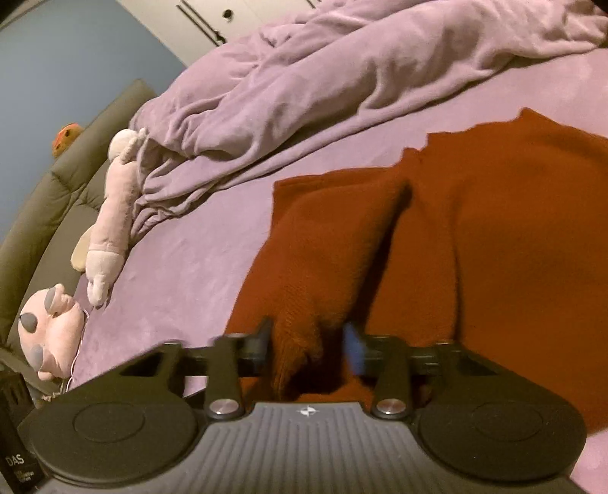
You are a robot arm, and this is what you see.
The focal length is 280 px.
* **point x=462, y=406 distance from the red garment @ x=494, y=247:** 110 mm
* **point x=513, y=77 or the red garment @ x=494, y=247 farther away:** point x=513, y=77
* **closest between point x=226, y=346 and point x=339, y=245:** point x=226, y=346
